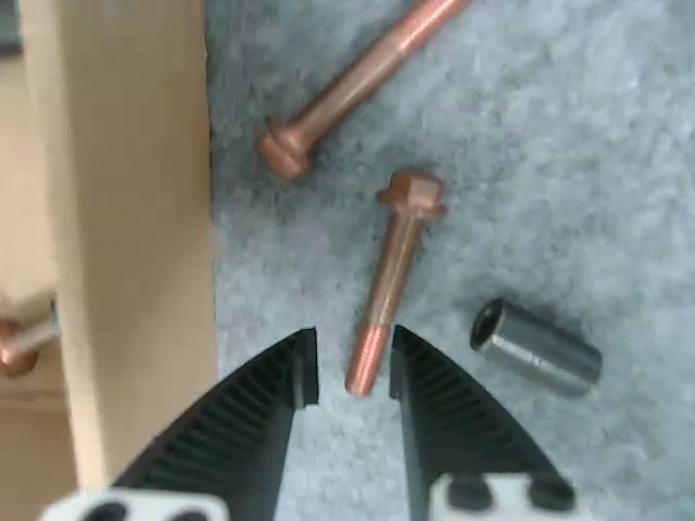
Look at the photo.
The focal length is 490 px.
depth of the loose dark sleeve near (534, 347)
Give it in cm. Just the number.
14.2
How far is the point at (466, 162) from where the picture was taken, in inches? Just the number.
5.7
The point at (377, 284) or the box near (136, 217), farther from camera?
point at (377, 284)
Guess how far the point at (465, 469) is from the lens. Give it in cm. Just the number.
8.6
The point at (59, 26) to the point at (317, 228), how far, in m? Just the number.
0.088
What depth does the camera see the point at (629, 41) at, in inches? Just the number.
5.2
